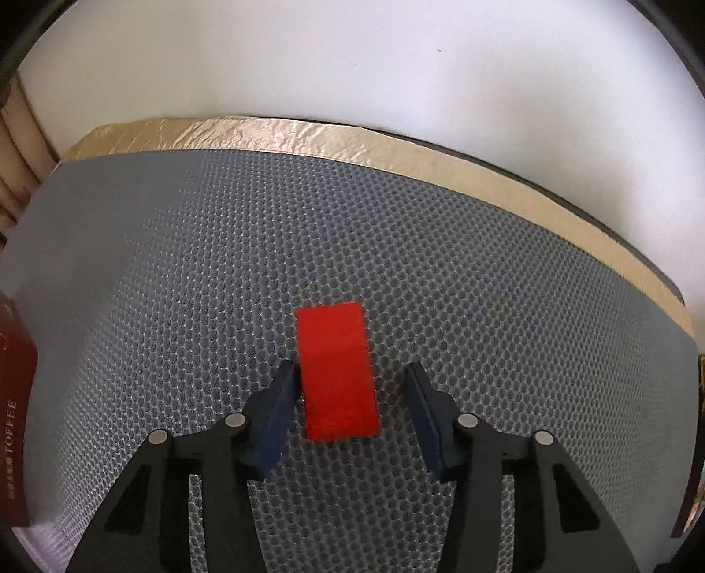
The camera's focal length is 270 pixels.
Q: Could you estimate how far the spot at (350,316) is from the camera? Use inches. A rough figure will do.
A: 4
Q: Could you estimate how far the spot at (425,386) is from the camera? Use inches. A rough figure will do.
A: 4
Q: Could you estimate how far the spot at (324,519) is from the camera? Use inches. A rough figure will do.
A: 3
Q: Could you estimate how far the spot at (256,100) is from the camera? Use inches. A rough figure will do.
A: 8
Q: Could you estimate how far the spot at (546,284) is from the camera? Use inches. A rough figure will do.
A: 5
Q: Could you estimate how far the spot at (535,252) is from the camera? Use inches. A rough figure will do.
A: 5
